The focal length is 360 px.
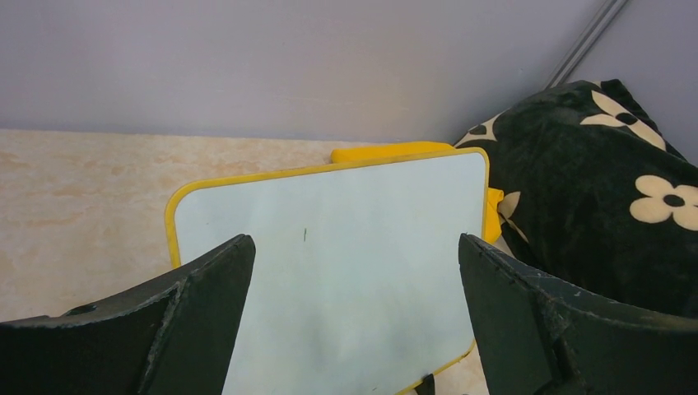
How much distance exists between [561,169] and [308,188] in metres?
0.51

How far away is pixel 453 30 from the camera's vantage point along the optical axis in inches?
26.31

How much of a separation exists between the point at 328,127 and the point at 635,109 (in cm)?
60.8

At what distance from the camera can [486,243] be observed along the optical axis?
0.14 metres

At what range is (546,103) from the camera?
2.257ft

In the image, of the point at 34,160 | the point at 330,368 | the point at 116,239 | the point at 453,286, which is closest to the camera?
the point at 330,368

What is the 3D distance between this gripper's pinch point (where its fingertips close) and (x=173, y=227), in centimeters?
15.0

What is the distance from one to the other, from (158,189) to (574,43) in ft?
2.93

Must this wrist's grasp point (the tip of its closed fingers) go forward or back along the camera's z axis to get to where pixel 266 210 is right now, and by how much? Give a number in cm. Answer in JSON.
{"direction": "forward", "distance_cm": 12.5}

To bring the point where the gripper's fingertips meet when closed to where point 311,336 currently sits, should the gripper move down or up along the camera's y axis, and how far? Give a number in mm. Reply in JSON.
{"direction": "down", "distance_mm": 107}

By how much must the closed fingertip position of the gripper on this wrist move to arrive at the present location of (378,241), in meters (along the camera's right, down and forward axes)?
(0.023, 0.023, 0.197)

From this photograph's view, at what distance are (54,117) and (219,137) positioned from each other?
0.24m

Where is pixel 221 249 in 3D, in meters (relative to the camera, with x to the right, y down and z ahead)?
(-0.047, 0.018, 0.126)

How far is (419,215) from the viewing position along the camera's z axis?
370mm

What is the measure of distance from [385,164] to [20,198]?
485 millimetres

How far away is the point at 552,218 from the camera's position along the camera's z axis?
0.61 metres

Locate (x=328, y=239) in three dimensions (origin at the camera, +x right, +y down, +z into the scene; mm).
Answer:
(-24, 37, 313)

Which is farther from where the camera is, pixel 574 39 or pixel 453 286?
pixel 574 39

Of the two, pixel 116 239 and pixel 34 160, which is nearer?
pixel 116 239

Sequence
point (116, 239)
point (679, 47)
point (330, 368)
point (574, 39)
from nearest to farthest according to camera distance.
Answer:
1. point (330, 368)
2. point (116, 239)
3. point (679, 47)
4. point (574, 39)

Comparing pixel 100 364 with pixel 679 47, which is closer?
pixel 100 364

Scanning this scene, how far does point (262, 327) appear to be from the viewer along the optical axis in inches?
11.39

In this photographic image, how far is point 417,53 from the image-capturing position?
68.2cm

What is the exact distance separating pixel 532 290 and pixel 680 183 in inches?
25.38

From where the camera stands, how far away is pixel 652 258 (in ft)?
1.69

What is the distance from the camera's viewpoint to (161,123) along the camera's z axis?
0.61 metres

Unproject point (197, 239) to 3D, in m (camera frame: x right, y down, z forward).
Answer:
(-0.110, 0.030, 0.247)
